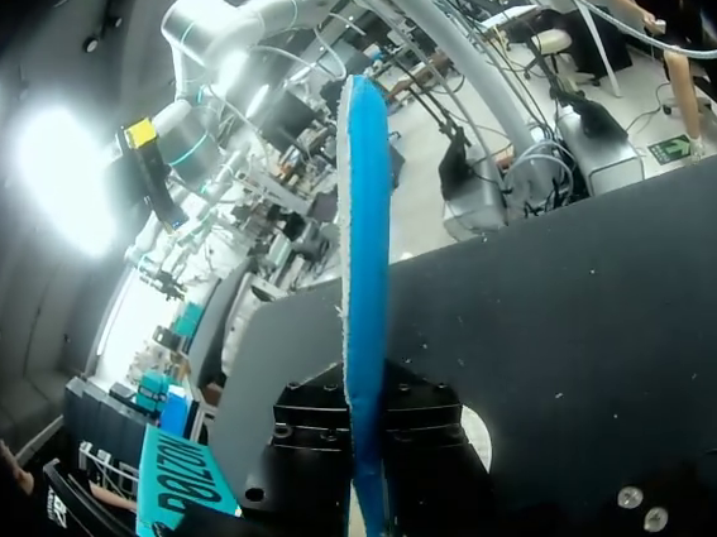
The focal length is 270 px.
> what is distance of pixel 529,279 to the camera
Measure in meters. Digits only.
0.184
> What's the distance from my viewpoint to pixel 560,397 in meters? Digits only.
0.115
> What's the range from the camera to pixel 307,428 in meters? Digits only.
0.074
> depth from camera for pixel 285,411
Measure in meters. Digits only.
0.075
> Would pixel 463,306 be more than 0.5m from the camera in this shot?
No
